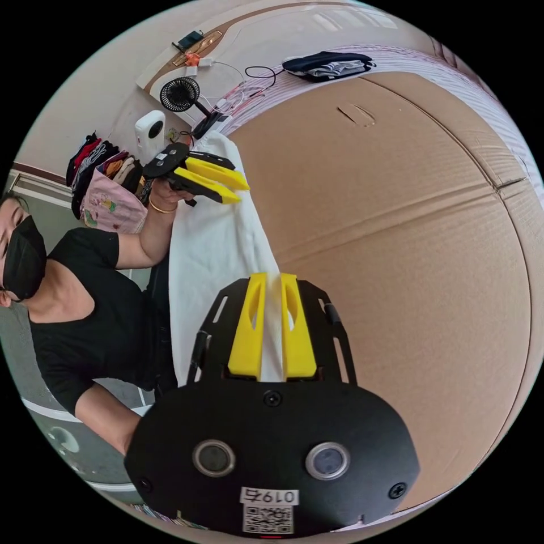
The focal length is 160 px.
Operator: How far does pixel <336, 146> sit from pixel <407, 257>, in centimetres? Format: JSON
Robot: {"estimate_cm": 28.8}
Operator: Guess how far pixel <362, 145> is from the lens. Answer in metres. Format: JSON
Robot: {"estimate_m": 0.240}
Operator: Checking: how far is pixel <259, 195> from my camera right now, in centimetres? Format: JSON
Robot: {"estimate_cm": 35.7}
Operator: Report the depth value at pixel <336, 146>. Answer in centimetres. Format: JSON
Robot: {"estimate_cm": 27.3}
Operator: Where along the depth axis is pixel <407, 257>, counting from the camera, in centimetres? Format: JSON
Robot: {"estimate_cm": 18.6}
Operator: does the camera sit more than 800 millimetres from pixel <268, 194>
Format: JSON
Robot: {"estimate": false}
